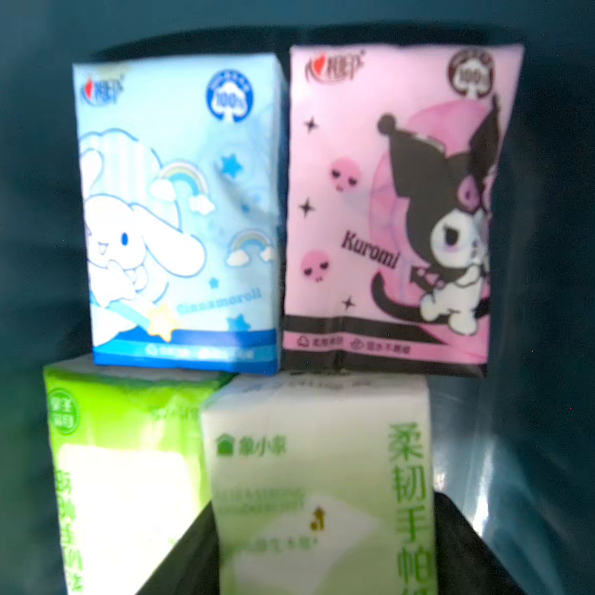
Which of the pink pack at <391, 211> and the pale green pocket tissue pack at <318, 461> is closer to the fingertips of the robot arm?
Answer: The pale green pocket tissue pack
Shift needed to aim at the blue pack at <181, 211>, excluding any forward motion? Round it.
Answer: 0.04 metres left / 0.07 metres up
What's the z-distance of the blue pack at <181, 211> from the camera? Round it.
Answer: 0.08 metres
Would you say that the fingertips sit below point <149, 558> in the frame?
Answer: No
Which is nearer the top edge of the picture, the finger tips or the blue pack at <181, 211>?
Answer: The blue pack at <181, 211>
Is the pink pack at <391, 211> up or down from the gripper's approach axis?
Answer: Up
